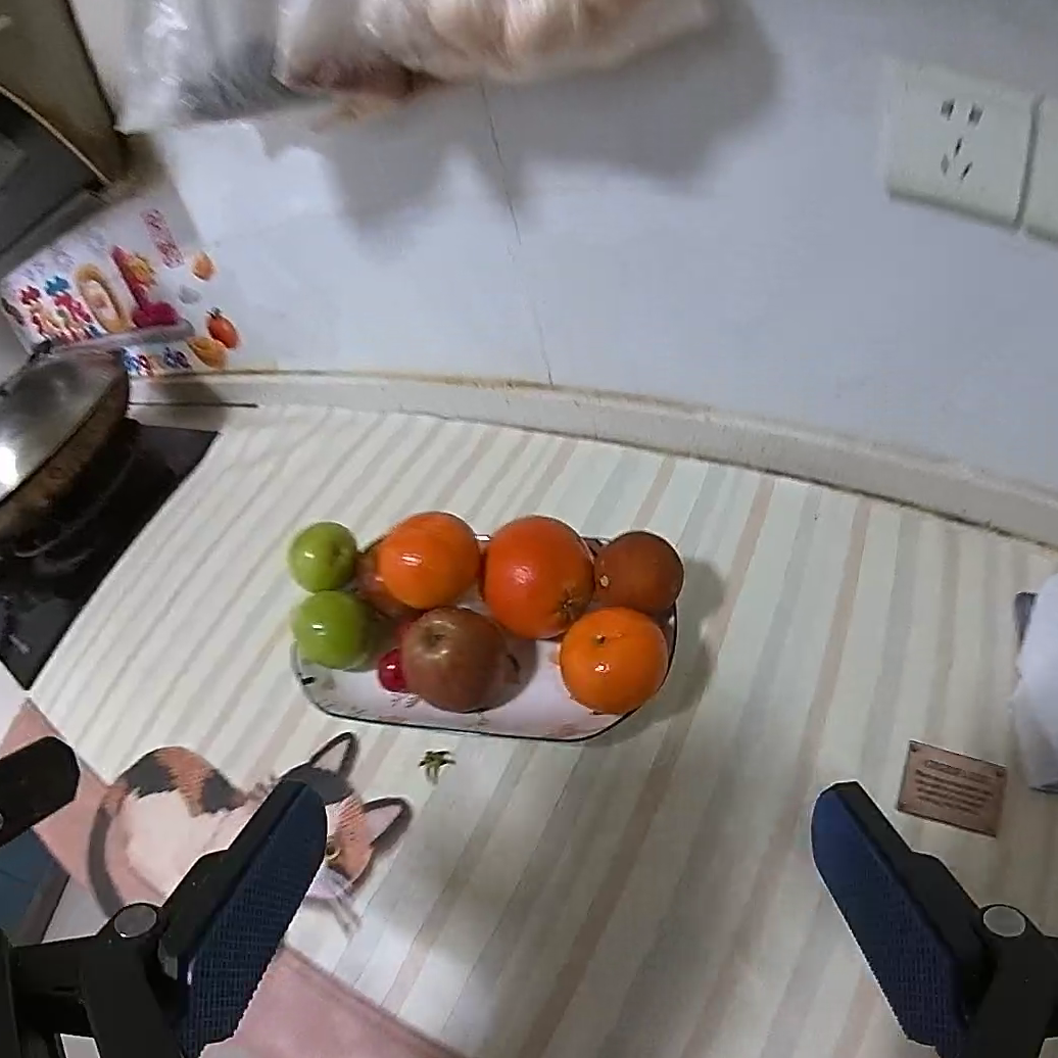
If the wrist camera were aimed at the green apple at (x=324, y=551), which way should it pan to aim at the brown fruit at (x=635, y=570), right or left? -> right
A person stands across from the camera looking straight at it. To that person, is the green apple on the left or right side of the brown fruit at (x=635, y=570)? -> right
